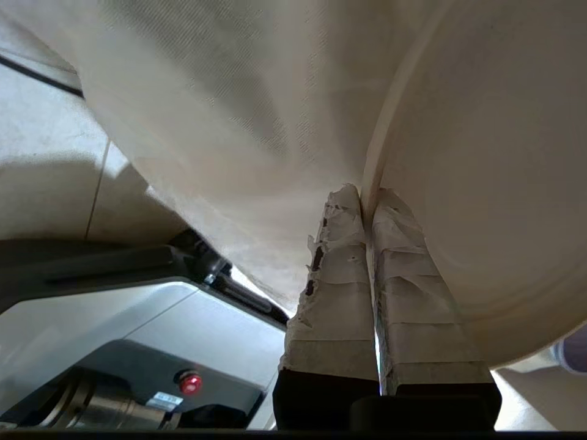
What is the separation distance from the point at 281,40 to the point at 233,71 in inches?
0.86

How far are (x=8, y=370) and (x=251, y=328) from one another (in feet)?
0.80

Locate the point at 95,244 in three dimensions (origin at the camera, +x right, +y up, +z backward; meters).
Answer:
(-0.298, -0.037, -0.632)

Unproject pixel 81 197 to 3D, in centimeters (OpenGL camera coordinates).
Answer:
(-30.0, 3.3, -59.5)

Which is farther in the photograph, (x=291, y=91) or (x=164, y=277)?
(x=164, y=277)

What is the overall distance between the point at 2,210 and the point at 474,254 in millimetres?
604

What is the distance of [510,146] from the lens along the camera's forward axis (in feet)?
0.55

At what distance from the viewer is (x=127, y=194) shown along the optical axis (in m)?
0.62

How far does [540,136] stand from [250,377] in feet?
1.63

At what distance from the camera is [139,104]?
0.19m

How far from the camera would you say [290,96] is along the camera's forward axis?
0.503ft

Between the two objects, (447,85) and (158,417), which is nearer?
(447,85)

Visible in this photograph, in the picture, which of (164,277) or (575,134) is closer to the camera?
(575,134)

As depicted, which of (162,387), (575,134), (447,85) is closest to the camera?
(447,85)

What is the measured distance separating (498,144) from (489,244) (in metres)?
0.05

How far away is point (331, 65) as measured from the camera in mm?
148

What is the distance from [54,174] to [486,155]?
22.47 inches

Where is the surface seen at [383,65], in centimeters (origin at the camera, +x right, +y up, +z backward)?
(3.6, 6.1, -15.4)

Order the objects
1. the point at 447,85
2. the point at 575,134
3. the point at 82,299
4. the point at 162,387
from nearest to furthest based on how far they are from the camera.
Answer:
the point at 447,85 < the point at 575,134 < the point at 82,299 < the point at 162,387

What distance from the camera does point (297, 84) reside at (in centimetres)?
15.1

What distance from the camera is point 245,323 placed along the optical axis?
503mm

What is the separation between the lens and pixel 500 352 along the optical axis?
17.7 cm

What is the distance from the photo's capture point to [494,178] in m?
0.17
